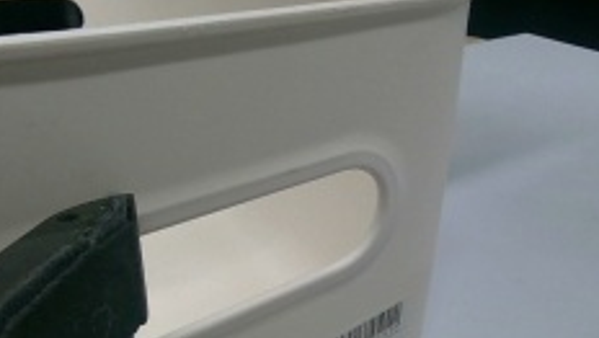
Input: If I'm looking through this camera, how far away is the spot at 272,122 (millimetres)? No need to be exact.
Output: 119 mm
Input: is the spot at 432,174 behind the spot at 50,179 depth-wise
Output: yes
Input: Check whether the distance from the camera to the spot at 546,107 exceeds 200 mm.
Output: yes
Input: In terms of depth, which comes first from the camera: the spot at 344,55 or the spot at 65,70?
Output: the spot at 65,70
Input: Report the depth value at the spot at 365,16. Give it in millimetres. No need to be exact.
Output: 122 mm
